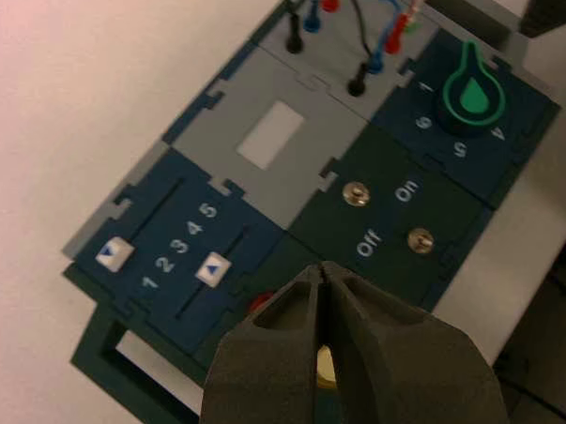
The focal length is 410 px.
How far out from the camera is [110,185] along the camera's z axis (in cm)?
36.2

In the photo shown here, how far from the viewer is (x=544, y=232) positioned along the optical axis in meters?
0.360

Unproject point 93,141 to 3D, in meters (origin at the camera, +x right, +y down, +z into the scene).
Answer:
(-0.171, -0.064, 0.371)

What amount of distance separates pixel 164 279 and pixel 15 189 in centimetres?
19.8

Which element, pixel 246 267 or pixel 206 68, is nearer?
pixel 246 267

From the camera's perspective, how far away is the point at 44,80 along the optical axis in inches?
15.03

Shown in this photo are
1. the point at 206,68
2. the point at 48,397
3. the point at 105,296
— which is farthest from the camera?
the point at 206,68

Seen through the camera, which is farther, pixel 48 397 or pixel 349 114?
pixel 48 397

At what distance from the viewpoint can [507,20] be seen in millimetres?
303

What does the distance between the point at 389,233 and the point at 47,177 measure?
11.74 inches

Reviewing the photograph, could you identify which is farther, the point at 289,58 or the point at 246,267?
the point at 289,58

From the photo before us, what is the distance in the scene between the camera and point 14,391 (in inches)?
12.98

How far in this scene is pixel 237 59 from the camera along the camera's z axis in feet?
0.965

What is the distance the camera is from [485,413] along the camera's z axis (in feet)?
0.175

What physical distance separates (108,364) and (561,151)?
1.382 ft

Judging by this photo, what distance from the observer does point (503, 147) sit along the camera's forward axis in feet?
0.927

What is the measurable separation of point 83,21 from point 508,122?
0.391 meters

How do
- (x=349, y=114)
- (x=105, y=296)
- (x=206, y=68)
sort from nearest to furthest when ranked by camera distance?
1. (x=105, y=296)
2. (x=349, y=114)
3. (x=206, y=68)

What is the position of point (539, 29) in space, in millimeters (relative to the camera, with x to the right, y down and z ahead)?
(155, -111, 239)

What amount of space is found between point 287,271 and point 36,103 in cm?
29.1

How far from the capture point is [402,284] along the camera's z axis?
264 mm

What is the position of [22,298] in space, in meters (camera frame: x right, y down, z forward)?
(-0.217, 0.073, 0.344)

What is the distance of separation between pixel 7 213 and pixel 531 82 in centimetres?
44.0
